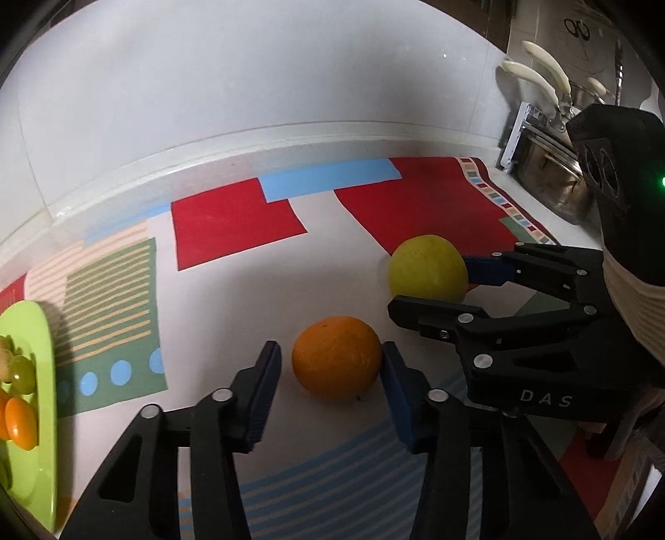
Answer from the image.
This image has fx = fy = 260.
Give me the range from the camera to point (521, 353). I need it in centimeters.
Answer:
~6.7 cm.
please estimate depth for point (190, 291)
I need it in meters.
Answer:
~0.151 m.
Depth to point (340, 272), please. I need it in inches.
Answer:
~6.9 in.
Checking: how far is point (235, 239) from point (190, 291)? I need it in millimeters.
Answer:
~55 mm.
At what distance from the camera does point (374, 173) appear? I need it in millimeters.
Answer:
~258 mm.
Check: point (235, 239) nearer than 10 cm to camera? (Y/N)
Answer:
N.
